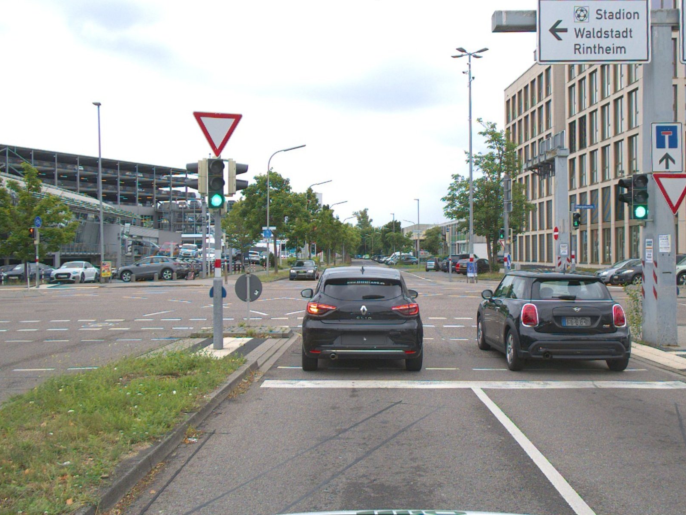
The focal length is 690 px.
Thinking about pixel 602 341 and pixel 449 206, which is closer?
pixel 602 341

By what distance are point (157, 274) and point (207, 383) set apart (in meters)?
38.5

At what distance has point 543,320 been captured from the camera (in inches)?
370

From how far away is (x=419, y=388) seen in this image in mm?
8367

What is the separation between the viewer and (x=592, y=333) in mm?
9283

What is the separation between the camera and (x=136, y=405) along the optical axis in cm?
662

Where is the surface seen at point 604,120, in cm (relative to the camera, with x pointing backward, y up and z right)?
(-6180, 1181, 2375)

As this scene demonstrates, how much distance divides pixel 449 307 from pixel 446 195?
3631 centimetres

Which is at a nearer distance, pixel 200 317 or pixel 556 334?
pixel 556 334

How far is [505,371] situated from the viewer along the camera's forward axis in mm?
9545

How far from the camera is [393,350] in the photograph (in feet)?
29.3

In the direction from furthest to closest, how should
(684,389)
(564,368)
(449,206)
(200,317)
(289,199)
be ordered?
(449,206) → (289,199) → (200,317) → (564,368) → (684,389)

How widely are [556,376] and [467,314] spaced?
1003cm

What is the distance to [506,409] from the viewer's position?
718 cm

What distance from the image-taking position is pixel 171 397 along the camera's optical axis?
7.00 m

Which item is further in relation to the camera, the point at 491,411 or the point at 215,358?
the point at 215,358

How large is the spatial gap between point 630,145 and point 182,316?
4775cm

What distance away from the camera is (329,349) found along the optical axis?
29.7 ft

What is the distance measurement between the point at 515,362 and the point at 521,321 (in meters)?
0.69

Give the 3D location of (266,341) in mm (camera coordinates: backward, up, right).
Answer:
(-13257, -1530, -1453)

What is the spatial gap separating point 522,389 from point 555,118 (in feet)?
233

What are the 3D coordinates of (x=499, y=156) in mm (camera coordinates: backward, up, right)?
(-55674, 7852, 12717)

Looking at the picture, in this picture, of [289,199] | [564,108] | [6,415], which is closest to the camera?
[6,415]
